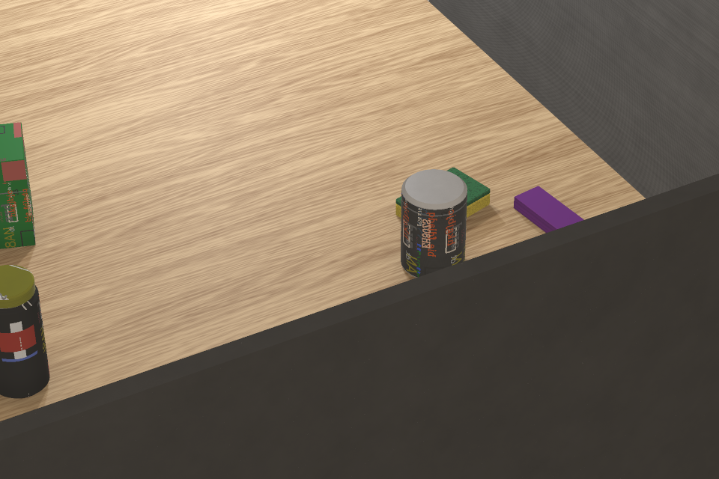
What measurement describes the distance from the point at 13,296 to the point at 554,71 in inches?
46.60

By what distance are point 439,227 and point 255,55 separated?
0.541 meters

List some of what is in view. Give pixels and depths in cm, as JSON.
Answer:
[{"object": "block", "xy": [544, 209], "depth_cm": 228.3}]

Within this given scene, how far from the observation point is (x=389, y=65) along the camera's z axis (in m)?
2.568

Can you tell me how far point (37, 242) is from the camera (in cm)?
226.9

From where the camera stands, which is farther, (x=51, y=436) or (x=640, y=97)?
(x=640, y=97)

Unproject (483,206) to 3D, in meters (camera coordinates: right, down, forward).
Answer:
(0.148, -0.039, 2.314)

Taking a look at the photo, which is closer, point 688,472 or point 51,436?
point 51,436

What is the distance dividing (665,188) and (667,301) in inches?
39.24

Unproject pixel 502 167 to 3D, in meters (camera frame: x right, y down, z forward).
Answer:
(0.177, -0.089, 2.384)

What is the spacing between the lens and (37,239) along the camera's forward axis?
227.4 cm

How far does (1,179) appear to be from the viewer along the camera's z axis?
2199 millimetres

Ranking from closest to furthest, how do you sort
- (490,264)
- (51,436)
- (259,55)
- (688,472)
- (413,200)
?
(51,436) → (490,264) → (688,472) → (413,200) → (259,55)

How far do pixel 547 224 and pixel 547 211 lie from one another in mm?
19

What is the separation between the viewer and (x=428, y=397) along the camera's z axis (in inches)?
65.55

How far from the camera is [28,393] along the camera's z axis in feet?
6.713

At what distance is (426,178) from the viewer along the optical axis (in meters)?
2.179

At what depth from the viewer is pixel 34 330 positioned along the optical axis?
2006 millimetres
